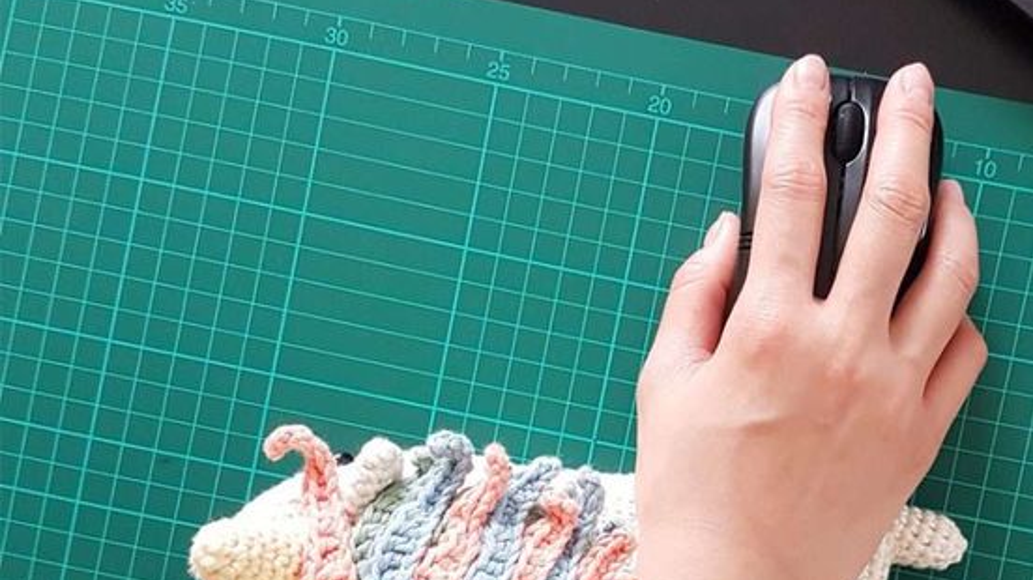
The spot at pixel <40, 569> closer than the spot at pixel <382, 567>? Nope.
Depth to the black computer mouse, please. 21.9 in.
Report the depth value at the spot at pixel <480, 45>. 24.4 in.
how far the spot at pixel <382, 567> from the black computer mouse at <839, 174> 7.5 in.
